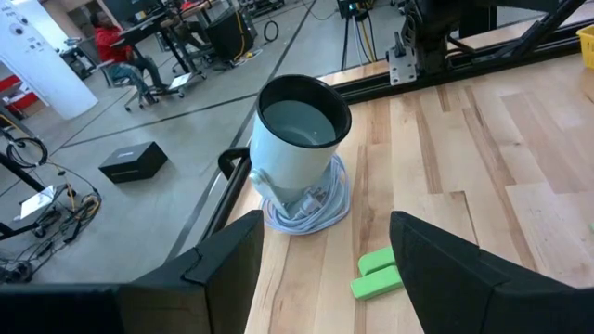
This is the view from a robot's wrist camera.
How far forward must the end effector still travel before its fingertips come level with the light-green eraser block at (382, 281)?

6.5 in

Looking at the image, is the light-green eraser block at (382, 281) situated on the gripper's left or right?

Right

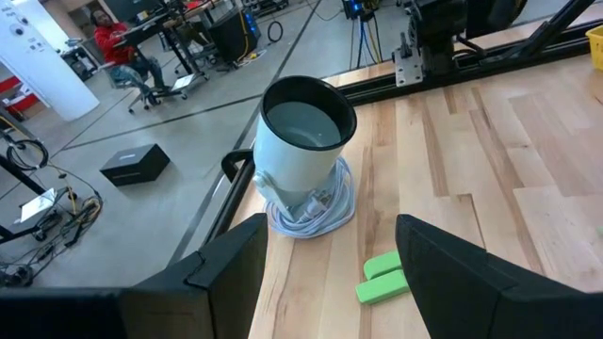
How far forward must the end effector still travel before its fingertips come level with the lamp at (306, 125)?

12.6 in

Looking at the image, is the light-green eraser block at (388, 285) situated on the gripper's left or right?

Right

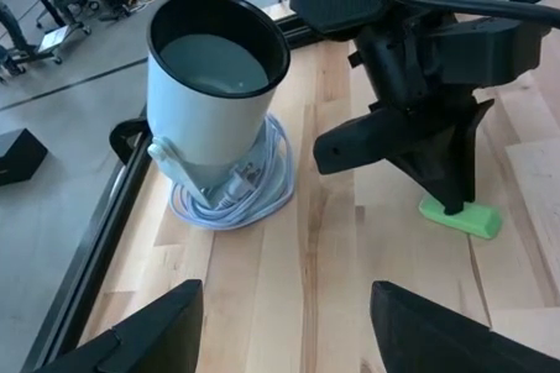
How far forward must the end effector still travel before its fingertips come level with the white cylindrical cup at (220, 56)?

12.1 in

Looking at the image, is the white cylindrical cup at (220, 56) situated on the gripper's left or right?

Left

